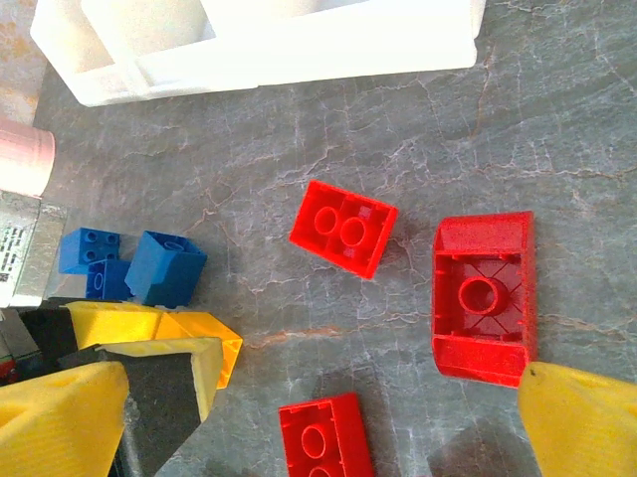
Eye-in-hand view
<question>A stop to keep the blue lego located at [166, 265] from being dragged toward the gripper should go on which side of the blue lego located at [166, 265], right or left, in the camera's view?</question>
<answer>Right.</answer>
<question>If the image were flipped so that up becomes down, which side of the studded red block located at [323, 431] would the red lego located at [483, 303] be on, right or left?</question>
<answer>Right.</answer>
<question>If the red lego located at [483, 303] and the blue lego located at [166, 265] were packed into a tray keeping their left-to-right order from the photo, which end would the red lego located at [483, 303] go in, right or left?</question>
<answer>Right.</answer>
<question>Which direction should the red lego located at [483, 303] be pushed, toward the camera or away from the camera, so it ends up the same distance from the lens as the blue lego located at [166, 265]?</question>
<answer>Away from the camera.</answer>
